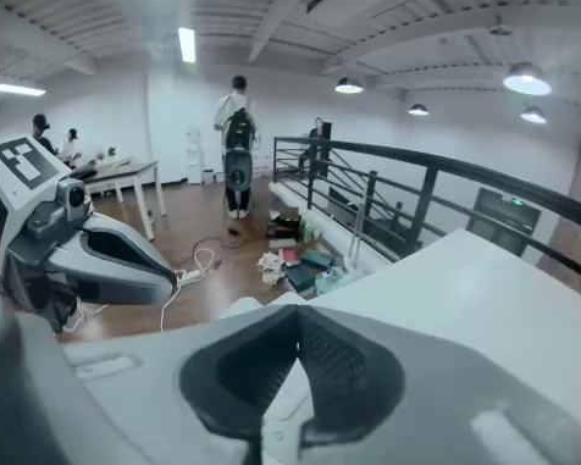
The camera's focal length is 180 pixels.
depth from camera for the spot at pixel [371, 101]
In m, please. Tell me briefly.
The spot at pixel [371, 101] sits about 4.3m away.
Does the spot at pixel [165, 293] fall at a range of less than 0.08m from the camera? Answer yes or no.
No.
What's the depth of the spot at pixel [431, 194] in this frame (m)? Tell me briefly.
Approximately 0.9m.
